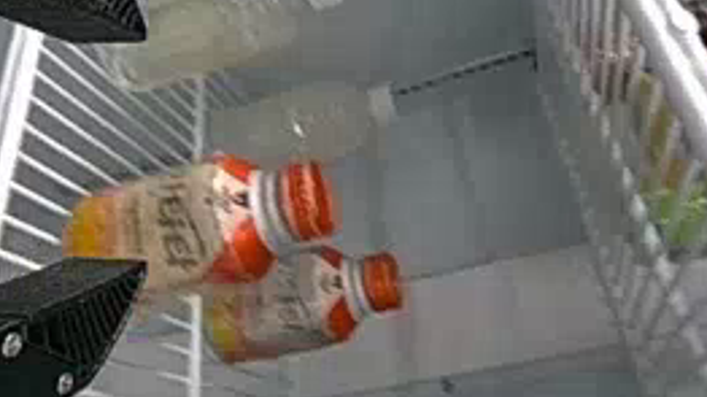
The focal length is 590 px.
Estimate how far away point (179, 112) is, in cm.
45.7
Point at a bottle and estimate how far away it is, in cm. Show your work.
Pixel: (295, 314)
Edges: (207, 329), (397, 277)
Size in the image = sqrt((397 - 207)^2 + (329 - 277)^2) = 197 px
Physical size: about 12.9 cm
Distance = focal length * physical size / size in the image = 590 * 12.9 / 197 = 38.6 cm
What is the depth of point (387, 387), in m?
0.499
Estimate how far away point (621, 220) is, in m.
0.377
